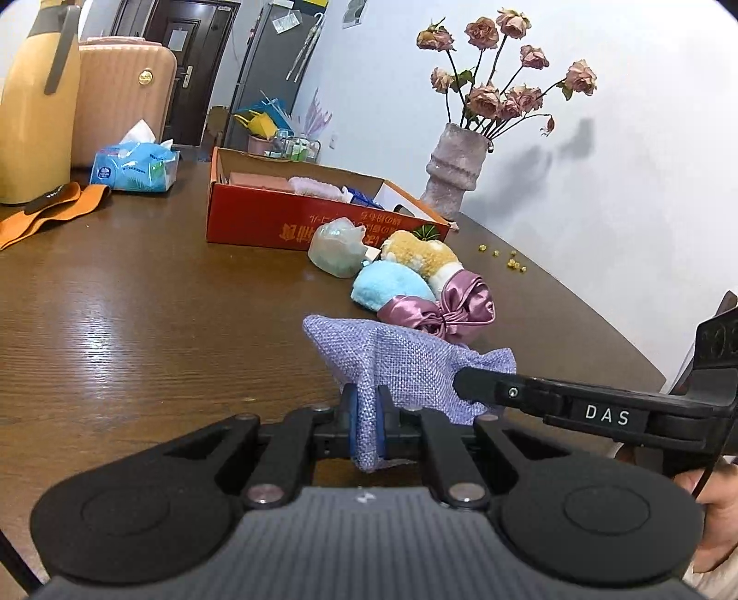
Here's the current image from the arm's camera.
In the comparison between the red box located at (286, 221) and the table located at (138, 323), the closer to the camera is the table.
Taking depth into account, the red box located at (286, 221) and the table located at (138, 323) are 21.0 cm apart.
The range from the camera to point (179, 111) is 351.4 cm.
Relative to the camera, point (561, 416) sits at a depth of 13.2 cm.
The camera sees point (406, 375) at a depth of 16.7 cm.
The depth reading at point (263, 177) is 52.6 cm.
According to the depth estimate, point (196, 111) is 363.4 cm from the camera.
